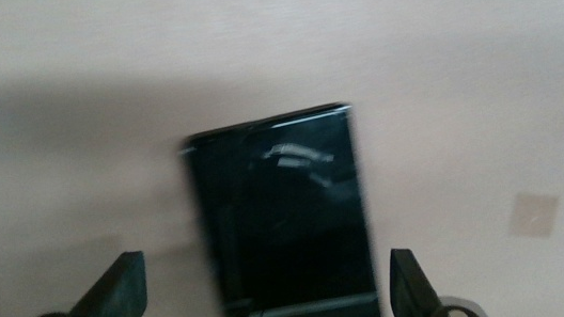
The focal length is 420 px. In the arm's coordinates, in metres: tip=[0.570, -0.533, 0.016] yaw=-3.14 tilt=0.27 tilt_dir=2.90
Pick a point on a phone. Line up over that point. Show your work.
Phone: pixel (281, 215)
Where the gripper would land: (264, 243)
Error right in the image ≈ 0.008 m
Error up in the image ≈ 0.012 m
Image right, in the arm's axes = (cos(yaw), sin(yaw)) = (cos(-3.14), sin(-3.14)) = (-1.000, -0.002)
Image up, in the arm's axes = (-sin(yaw), cos(yaw)) = (0.002, -1.000)
Move = error right × image right + error up × image up = 0.008 × (-1.000, -0.002) + 0.012 × (0.002, -1.000) = (-0.008, -0.012) m
New position = tip + move = (0.570, -0.533) + (-0.008, -0.012) = (0.562, -0.545) m
Distance to move = √((-0.008)² + (-0.012)²) = 0.014 m
Lined up before the move (within 0.02 m)? 0.014 < 0.02, so yes
